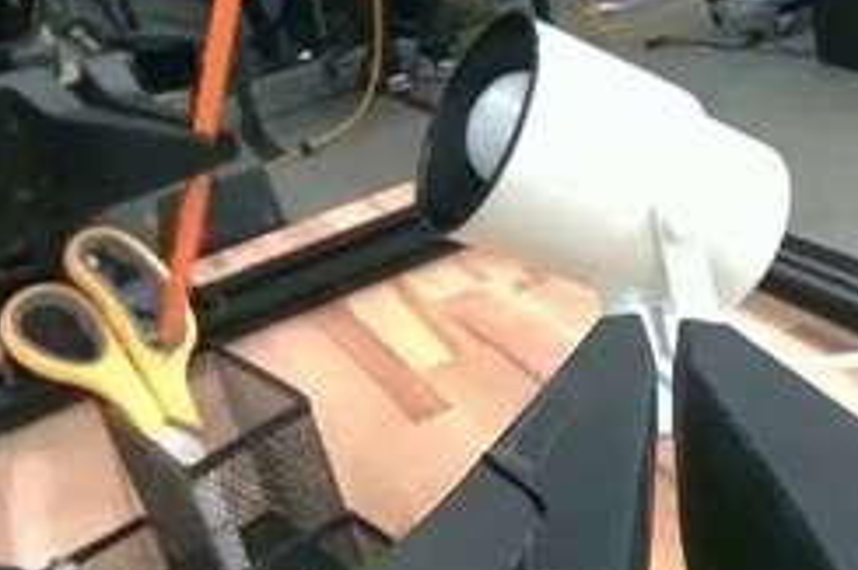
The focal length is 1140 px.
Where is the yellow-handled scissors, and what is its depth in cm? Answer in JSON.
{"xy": [75, 326], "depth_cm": 48.0}
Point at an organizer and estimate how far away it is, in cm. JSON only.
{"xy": [246, 519], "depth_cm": 42.3}
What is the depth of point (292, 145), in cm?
402.4
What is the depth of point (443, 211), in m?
0.523
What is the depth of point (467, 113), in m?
0.550
